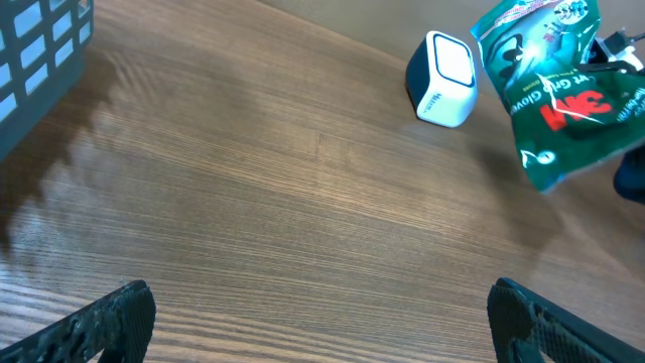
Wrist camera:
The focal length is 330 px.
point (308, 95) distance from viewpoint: 425 mm
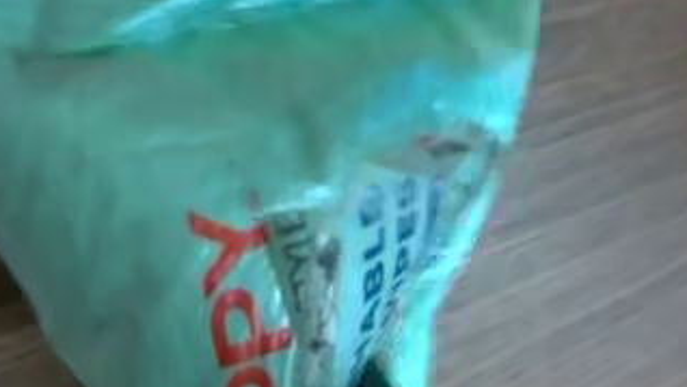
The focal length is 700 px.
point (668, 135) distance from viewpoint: 168 mm
